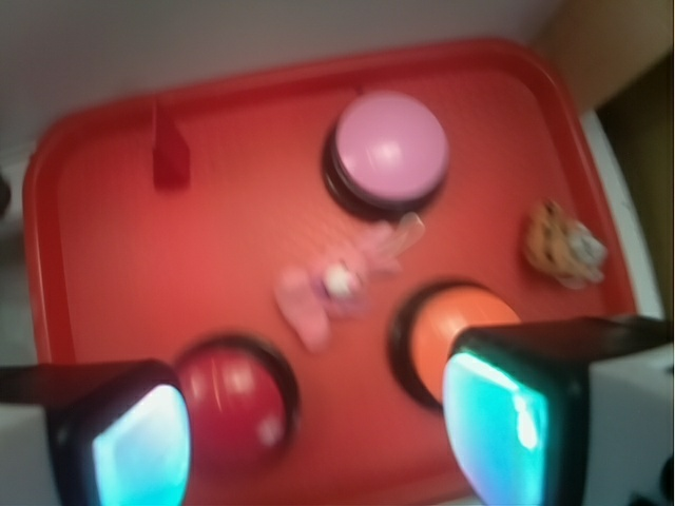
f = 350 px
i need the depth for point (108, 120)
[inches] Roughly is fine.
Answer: 10 in
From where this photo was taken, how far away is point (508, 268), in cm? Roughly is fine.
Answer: 26 cm
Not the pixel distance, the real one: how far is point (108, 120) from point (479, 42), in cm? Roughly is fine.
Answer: 30 cm
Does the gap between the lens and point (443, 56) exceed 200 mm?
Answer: Yes
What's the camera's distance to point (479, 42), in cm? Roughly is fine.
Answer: 27 cm
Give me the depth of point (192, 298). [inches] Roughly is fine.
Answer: 10 in
